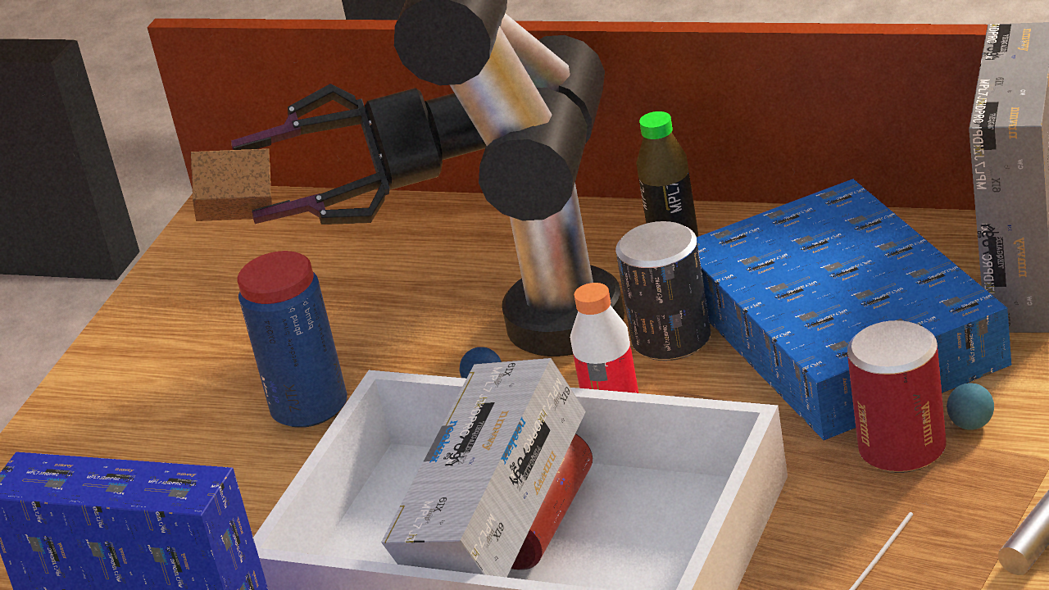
Q: What's the camera depth reading for the can @ 896,396?
A: 6.7 feet
Q: Depth of the ball @ 970,406 from the viewer?
A: 6.9 feet
Q: Depth-wise, which is further back, pixel 1018,20 or pixel 183,356?
A: pixel 1018,20
